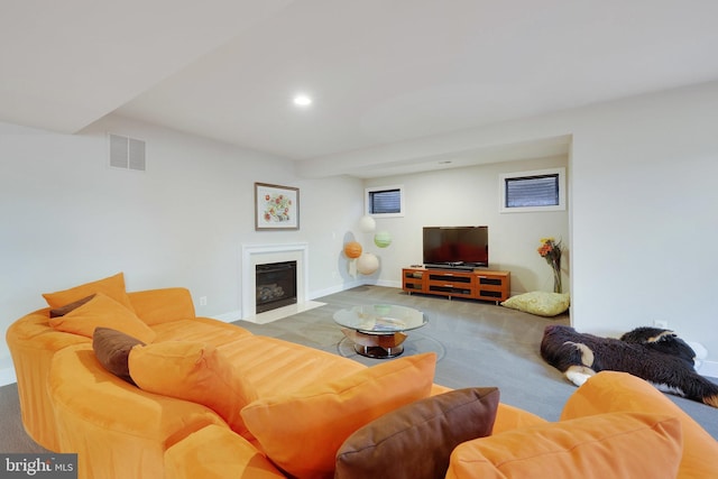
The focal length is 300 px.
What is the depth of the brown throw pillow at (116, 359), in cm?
122.4
